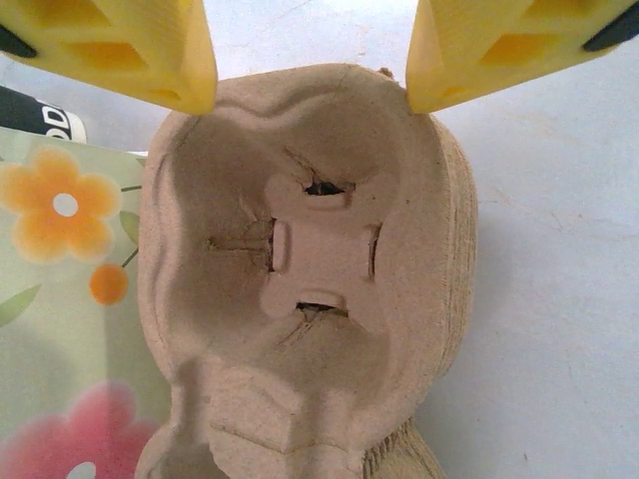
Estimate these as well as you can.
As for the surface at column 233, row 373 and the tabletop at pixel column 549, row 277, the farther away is the tabletop at pixel column 549, row 277.
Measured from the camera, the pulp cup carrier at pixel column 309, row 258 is 151 millimeters away.
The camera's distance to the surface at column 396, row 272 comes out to 97 millimeters.
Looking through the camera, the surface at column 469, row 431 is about 162 millimeters away.
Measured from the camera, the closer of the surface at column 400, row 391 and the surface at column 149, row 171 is the surface at column 400, row 391.
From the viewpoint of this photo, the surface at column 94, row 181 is 157 millimeters away.
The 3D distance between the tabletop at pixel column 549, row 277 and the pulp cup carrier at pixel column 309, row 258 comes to 92 millimeters.
